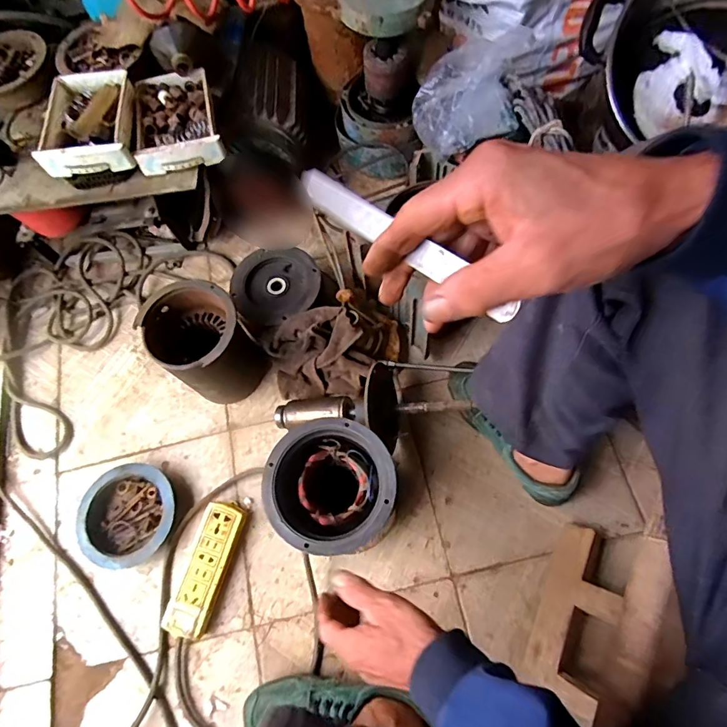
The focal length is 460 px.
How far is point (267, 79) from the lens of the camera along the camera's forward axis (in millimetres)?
839

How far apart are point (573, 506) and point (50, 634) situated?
821mm

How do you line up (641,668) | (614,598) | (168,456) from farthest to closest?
(168,456), (614,598), (641,668)

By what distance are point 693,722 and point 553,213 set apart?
0.38 meters

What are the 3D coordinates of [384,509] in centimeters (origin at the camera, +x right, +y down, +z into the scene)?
(2.3, 15.8, 49.7)

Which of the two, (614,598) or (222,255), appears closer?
(614,598)

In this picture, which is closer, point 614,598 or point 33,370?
point 614,598

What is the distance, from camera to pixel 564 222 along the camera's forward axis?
0.650 feet

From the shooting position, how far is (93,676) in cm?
67.4

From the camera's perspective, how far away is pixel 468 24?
33.10 inches

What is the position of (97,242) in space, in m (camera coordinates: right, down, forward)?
(-0.544, -0.247, 0.941)

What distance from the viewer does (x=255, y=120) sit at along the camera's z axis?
0.81m

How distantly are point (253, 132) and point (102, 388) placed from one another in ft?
1.76

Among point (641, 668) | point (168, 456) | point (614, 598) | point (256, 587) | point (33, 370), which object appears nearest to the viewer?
point (641, 668)

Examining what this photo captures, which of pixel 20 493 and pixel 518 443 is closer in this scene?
pixel 518 443

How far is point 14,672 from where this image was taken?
68.4cm

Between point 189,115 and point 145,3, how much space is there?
0.22 m

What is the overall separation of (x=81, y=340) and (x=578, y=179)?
3.045 feet

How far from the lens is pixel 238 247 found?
3.043ft

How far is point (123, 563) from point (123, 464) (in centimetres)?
16.4

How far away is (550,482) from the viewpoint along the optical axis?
63.2 cm

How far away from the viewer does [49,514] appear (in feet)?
2.51

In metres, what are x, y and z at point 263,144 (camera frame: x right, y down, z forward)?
(-0.180, -0.393, 0.825)
